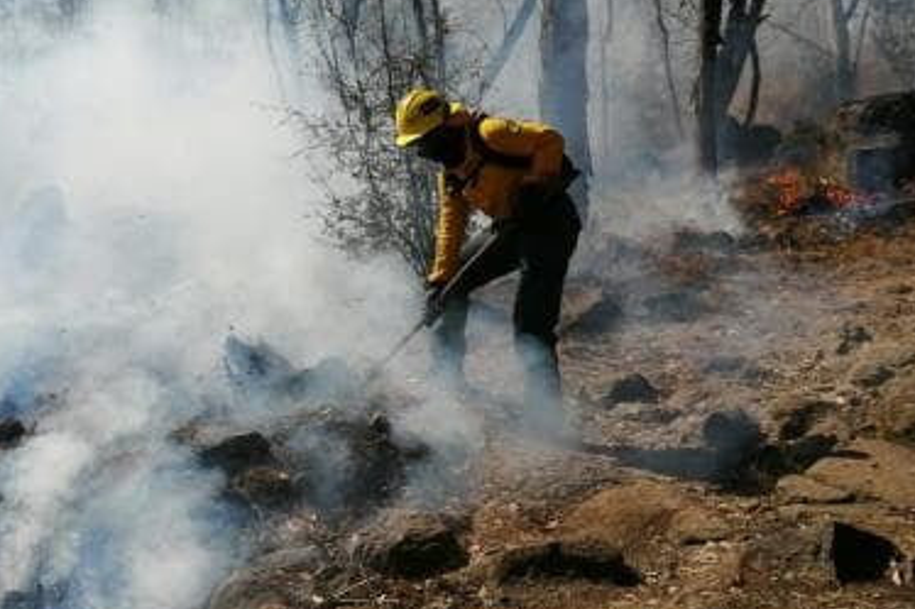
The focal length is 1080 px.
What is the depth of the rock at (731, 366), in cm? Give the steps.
Edge pixels: (701, 367), (760, 369)
True size ~ 32.1 cm
Size in the image = sqrt((760 - 701)**2 + (369 - 367)**2) = 59 px
Depth = focal length * true size / size in the image = 1080 * 32.1 / 59 = 587.6 cm
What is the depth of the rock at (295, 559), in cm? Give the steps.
Edge pixels: (259, 560), (323, 551)
True size ~ 25.6 cm
Size in the image = sqrt((323 - 259)**2 + (560 - 551)**2) = 65 px
Depth = focal length * true size / size in the image = 1080 * 25.6 / 65 = 425.4 cm
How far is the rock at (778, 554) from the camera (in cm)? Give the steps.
Edge pixels: (734, 568), (833, 564)
True size ~ 31.3 cm
Size in the image = sqrt((833 - 734)**2 + (568 - 564)**2) = 99 px
Depth = focal length * true size / size in the image = 1080 * 31.3 / 99 = 341.5 cm
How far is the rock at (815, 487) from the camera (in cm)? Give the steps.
Edge pixels: (775, 488), (856, 495)
True size ~ 31.0 cm
Size in the image = sqrt((856 - 775)**2 + (495 - 488)**2) = 81 px
Depth = focal length * true size / size in the image = 1080 * 31.0 / 81 = 413.3 cm
